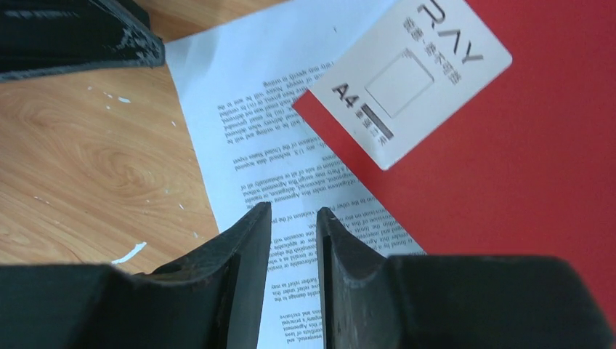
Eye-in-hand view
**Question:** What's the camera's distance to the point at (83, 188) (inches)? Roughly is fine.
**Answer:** 9 inches

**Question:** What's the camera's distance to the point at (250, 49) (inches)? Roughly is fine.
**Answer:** 7 inches

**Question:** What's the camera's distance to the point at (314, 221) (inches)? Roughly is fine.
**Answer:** 8 inches

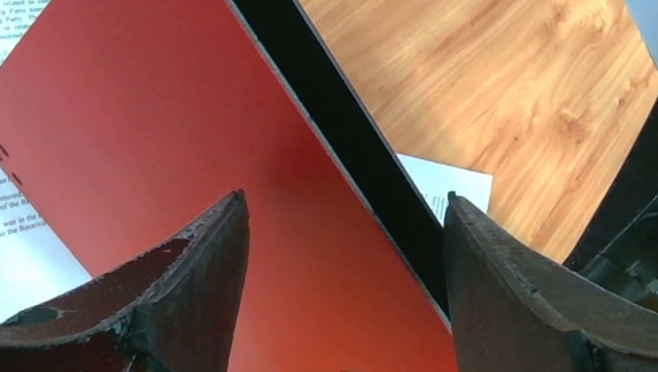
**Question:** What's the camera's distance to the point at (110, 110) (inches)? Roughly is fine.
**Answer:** 8 inches

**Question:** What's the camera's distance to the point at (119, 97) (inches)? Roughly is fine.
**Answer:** 7 inches

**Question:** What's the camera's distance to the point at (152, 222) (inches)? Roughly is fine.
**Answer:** 8 inches

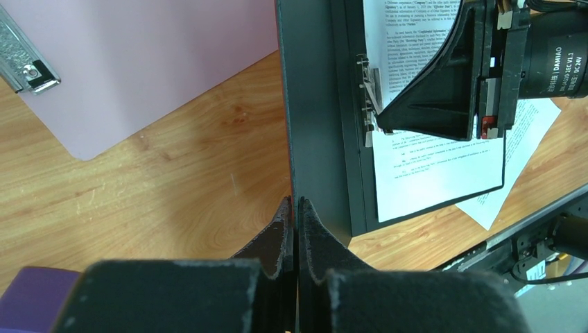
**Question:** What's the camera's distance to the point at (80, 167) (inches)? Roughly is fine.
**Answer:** 10 inches

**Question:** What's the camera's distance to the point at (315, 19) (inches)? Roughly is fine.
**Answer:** 11 inches

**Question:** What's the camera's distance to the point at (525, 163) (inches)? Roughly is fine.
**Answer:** 17 inches

